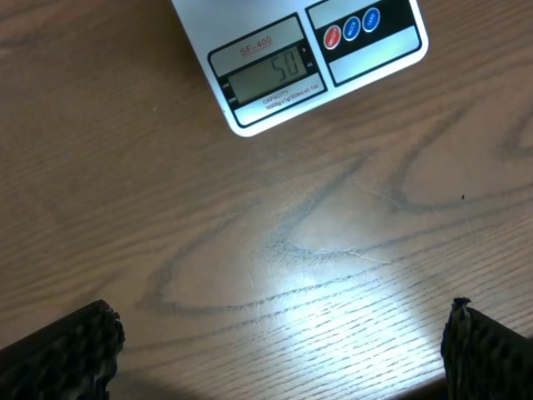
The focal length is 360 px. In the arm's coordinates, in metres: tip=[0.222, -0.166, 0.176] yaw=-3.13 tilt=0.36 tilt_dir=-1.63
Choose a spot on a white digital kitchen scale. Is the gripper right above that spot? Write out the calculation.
White digital kitchen scale: pixel (289, 51)
Spot straight below the gripper: (277, 221)
Offset right in the picture ≈ 0.006 m
Offset up in the picture ≈ 0.121 m
Picture right, in the arm's axes = (cos(yaw), sin(yaw)) = (cos(-3.13), sin(-3.13)) = (-1.000, -0.012)
Picture up, in the arm's axes = (-sin(yaw), cos(yaw)) = (0.012, -1.000)
Move = offset right × picture right + offset up × picture up = 0.006 × (-1.000, -0.012) + 0.121 × (0.012, -1.000) = (-0.005, -0.121) m
Target = tip + move = (0.222, -0.166) + (-0.005, -0.121) = (0.217, -0.287) m
Length of the move = √((-0.005)² + (-0.121)²) = 0.121 m
Lined up (within 0.02 m)? 0.121 ≥ 0.02, so no
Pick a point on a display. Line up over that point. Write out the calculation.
Display: pixel (279, 70)
Spot straight below the gripper: (277, 221)
Offset right in the picture ≈ 0.000 m
Offset up in the picture ≈ 0.108 m
Picture right, in the arm's axes = (cos(yaw), sin(yaw)) = (cos(-3.13), sin(-3.13)) = (-1.000, -0.012)
Picture up, in the arm's axes = (-sin(yaw), cos(yaw)) = (0.012, -1.000)
Move = offset right × picture right + offset up × picture up = 0.000 × (-1.000, -0.012) + 0.108 × (0.012, -1.000) = (0.001, -0.108) m
Target = tip + move = (0.222, -0.166) + (0.001, -0.108) = (0.223, -0.274) m
Length of the move = √(0.001² + (-0.108)²) = 0.108 m
Lined up to begin with (within 0.02 m)? 0.108 ≥ 0.02, so no
